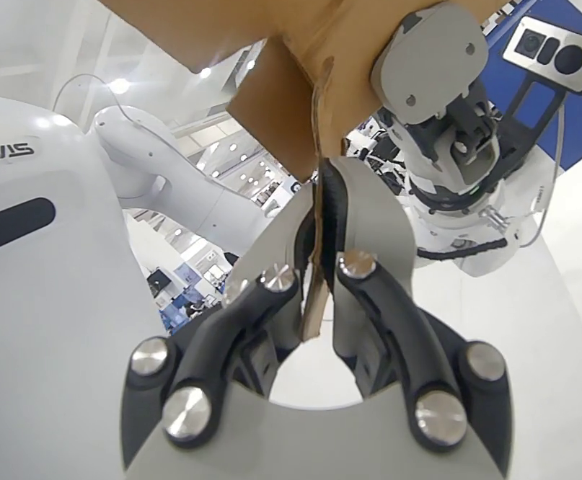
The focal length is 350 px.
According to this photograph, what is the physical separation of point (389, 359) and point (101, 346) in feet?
1.015

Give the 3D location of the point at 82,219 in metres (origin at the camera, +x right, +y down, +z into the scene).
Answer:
(-0.185, -0.017, 0.317)

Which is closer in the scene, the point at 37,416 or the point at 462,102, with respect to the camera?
the point at 462,102

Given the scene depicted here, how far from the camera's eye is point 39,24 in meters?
3.678

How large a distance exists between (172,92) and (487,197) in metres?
6.195

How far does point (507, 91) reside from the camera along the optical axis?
1193 mm

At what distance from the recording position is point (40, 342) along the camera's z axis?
277mm

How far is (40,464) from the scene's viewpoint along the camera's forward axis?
0.887 ft

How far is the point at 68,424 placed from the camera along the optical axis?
0.284m

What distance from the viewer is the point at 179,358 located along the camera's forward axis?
0.079 meters

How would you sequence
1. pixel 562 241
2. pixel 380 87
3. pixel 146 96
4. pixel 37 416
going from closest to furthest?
pixel 380 87, pixel 37 416, pixel 562 241, pixel 146 96

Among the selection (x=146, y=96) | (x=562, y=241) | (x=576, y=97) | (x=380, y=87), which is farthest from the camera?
(x=146, y=96)

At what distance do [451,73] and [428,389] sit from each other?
158 millimetres

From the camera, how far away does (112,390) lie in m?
0.314

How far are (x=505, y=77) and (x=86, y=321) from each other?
1.481m

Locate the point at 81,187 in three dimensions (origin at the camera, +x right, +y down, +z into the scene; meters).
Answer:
(-0.188, -0.046, 0.315)

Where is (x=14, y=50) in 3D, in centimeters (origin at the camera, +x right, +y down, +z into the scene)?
(-321.1, -216.3, 370.7)

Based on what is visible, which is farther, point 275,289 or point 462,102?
point 462,102

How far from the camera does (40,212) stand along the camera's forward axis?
282 millimetres

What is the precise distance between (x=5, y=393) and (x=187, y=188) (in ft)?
1.032

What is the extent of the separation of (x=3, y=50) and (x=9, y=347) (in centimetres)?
508.3

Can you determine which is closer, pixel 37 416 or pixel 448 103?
pixel 448 103

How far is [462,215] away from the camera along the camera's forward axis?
0.872 feet
